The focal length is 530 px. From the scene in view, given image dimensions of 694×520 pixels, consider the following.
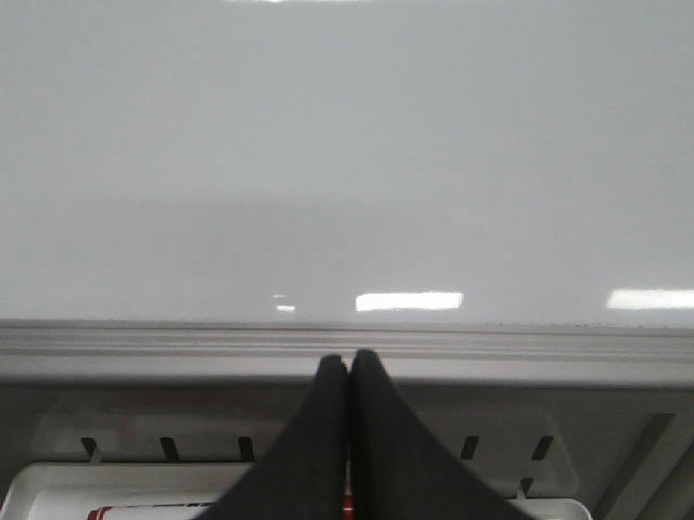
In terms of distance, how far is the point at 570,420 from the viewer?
23.9 cm

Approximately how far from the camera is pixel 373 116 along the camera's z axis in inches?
7.27

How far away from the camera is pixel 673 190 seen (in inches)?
7.46

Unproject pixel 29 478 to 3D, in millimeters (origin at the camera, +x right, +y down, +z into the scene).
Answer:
(-169, 121, 281)

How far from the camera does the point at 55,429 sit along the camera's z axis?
0.807ft

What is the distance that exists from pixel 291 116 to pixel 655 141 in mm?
128

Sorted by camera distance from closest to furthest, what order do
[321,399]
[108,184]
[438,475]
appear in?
[438,475], [321,399], [108,184]

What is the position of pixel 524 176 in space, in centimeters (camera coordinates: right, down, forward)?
(6.1, -2.6, 18.7)

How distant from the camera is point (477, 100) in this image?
7.34 inches

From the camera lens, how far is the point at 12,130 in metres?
0.179

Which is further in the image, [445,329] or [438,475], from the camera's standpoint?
[445,329]

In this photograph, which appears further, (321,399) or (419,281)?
(419,281)

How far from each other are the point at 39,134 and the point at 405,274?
13.2 centimetres

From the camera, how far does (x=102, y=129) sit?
180mm

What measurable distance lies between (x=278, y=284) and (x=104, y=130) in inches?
3.07

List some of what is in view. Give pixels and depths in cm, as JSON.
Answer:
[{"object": "tray", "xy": [65, 489], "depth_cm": 28.7}, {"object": "whiteboard", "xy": [347, 152], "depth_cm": 18.4}]

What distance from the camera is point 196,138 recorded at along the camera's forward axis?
18.2 cm

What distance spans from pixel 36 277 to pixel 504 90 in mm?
172
